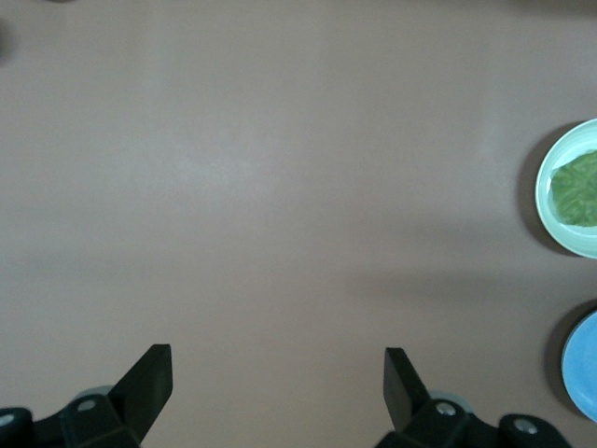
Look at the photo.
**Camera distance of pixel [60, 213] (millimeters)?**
around 587 mm

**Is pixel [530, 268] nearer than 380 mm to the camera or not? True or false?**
false

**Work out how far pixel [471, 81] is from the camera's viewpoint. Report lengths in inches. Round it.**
around 21 in

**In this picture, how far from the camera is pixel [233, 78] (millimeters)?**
around 548 mm

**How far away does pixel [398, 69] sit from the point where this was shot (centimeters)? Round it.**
around 53 cm

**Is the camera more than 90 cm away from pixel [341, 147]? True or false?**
false

